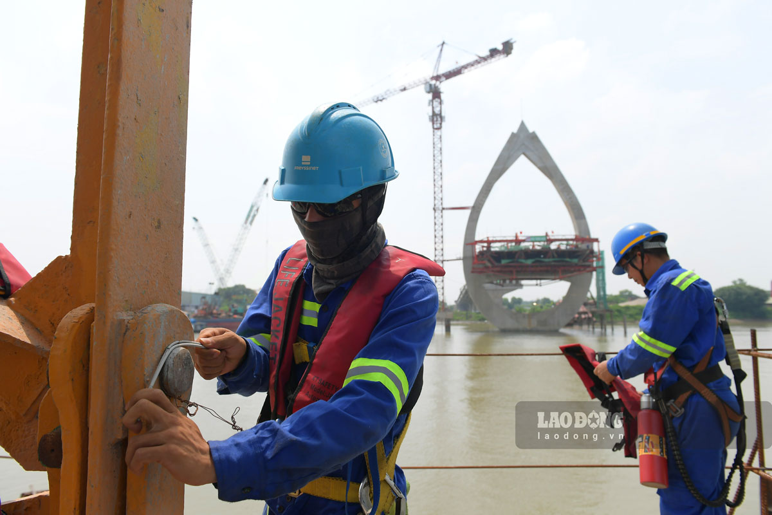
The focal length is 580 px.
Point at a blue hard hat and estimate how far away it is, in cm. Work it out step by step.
Position in the image: (333, 156)
Opposite edges: (273, 185), (385, 134)
Span in pixels = √((385 - 273)² + (185 - 134)²) = 123 px
Physical span ≈ 25.3 cm
Depth = focal length · physical span / span in pixels = 580 · 25.3 / 123 = 119.3 cm
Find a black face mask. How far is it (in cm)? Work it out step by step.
Position in the image: (343, 243)
Opposite edges: (312, 286), (385, 188)
Span in pixels = √((385 - 312)² + (286 - 188)²) = 122 px
Physical span ≈ 26.0 cm
Depth = focal length · physical span / span in pixels = 580 · 26.0 / 122 = 123.6 cm
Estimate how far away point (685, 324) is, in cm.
202.9
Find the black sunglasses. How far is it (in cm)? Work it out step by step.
Position in the image: (328, 207)
Opposite edges: (293, 210), (361, 197)
Span in pixels = √((361 - 293)² + (210 - 197)²) = 69 px
Physical span ≈ 14.6 cm
Depth = focal length · physical span / span in pixels = 580 · 14.6 / 69 = 122.7 cm
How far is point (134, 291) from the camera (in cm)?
88.3
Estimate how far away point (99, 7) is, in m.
1.042
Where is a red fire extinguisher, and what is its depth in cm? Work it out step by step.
Position in the image: (652, 445)
Opposite edges: (647, 393), (655, 487)
Span in pixels = √((655 - 647)² + (487 - 393)²) = 94 px
Physical span ≈ 33.9 cm
Depth = focal length · physical span / span in pixels = 580 · 33.9 / 94 = 209.2 cm
